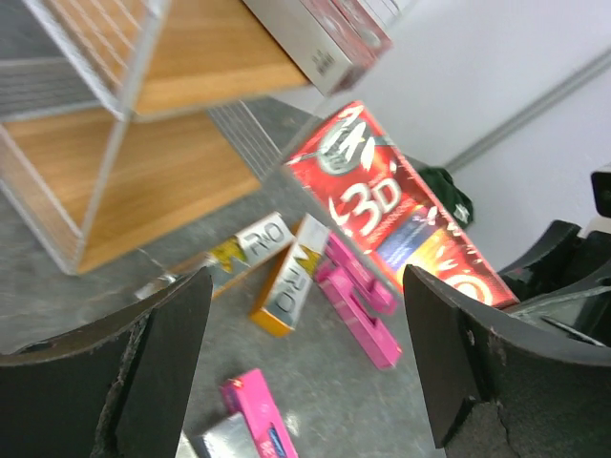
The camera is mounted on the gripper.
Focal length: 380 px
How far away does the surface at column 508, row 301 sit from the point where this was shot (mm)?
249mm
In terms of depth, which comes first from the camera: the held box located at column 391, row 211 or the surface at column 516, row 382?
the surface at column 516, row 382
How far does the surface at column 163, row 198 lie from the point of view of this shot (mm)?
471mm
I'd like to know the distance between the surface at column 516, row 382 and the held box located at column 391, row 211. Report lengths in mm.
162mm
